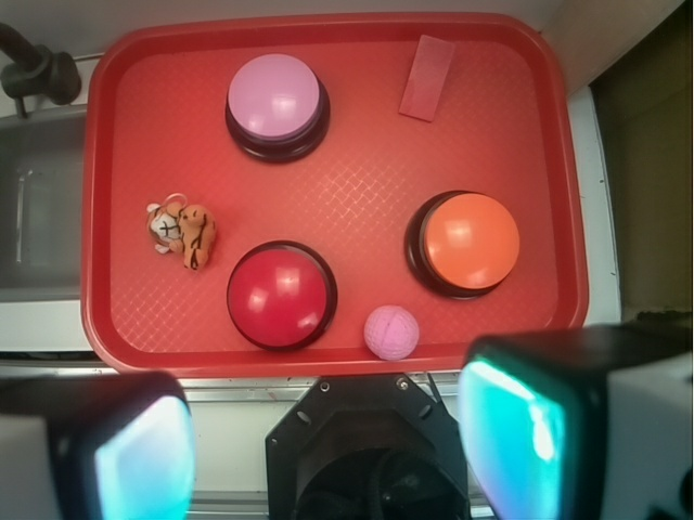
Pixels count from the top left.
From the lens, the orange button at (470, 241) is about 261 mm away.
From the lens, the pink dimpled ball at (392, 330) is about 264 mm away.
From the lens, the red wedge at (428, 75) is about 302 mm away.
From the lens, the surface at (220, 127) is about 306 mm away.
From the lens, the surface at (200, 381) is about 288 mm away.
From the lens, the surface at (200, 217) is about 261 mm away.
